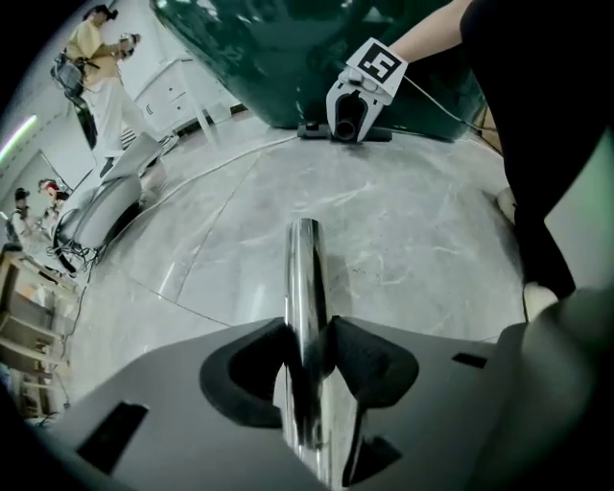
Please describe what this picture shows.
A wide-angle view from a gripper shows a shiny metal rod held between its dark pads above a pale, glossy floor, with a second gripper bearing a black-and-white marker near a large green object and several people in the background.
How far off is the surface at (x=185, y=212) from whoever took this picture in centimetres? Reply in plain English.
I'd estimate 24.9 cm.
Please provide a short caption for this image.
Gripper holding a shiny metal rod
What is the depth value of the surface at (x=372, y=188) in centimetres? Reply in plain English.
Looks like 21.6 cm.
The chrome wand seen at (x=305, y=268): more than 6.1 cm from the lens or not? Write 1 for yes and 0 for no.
1
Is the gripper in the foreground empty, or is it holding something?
Holding something
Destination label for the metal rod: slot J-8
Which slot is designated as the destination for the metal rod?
Slot J-8
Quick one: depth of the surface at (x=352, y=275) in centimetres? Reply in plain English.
Roughly 14.5 cm.
